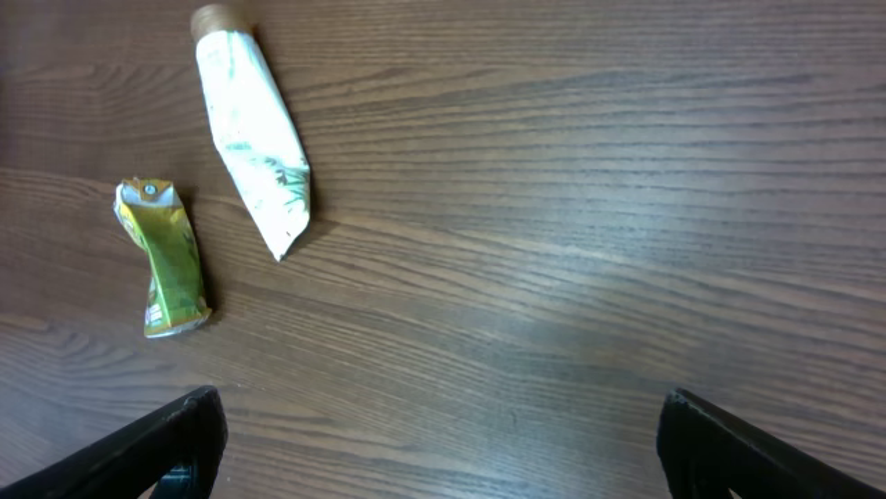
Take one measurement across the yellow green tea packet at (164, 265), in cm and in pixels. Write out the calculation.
Actual size: about 13.4 cm
Edges: (143, 178), (180, 332)
Size in the image = sqrt((180 - 143)^2 + (332 - 178)^2) = 158 px
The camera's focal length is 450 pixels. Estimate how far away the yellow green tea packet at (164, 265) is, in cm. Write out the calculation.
Depth = focal length * actual size / size in the image = 450 * 13.4 / 158 = 38.2 cm
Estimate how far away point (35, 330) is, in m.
0.497
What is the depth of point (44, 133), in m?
0.506
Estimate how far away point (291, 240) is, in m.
0.355
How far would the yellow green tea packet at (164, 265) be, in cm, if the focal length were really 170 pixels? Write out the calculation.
Depth = focal length * actual size / size in the image = 170 * 13.4 / 158 = 14.4 cm
